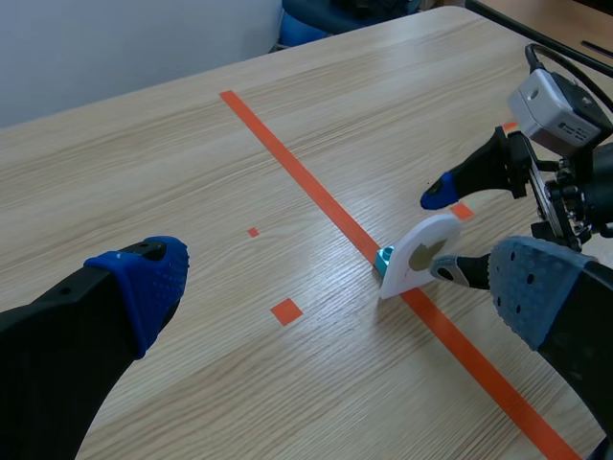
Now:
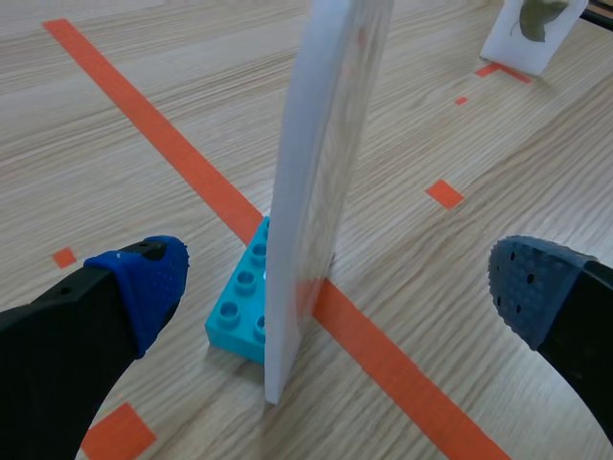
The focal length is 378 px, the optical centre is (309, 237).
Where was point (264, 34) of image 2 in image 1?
[354, 97]
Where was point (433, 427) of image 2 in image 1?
[435, 328]
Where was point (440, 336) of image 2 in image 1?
[445, 288]
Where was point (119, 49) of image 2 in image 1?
[264, 110]
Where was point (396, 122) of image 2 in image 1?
[437, 163]
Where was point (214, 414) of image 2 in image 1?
[328, 308]
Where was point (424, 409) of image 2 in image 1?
[431, 319]
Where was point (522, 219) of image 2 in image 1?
[511, 230]
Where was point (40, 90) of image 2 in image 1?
[226, 139]
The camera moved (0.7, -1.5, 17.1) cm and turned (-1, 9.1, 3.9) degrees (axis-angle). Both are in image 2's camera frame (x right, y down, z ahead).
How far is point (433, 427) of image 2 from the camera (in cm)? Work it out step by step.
Match in image 1: (435, 328)
Lens distortion: small
Without the rotation = (435, 328) rotated by (1, -9.1, -3.9) degrees = (376, 311)
Shift in y = 311 - 427 = -116 px
Pixels from centre = 311 - 237 = 74 px
Depth = (focal length * move down - pixels from centre * move ahead) / shift = (378 * (-1.5) - 74 * 17.1) / (-116) = (-567 - 1265.4) / (-116) = -1832.4 / (-116) = 15.8 cm
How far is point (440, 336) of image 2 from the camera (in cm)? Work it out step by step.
Match in image 1: (445, 288)
Lens distortion: small
Without the rotation = (445, 288) rotated by (1, -9.1, -3.9) degrees = (383, 272)
Shift in y = 272 - 336 = -64 px
Pixels from centre = 272 - 237 = 35 px
Depth = (focal length * move down - pixels from centre * move ahead) / shift = (378 * (-1.5) - 35 * 17.1) / (-64) = (-567 - 598.5) / (-64) = -1165.5 / (-64) = 18.2 cm
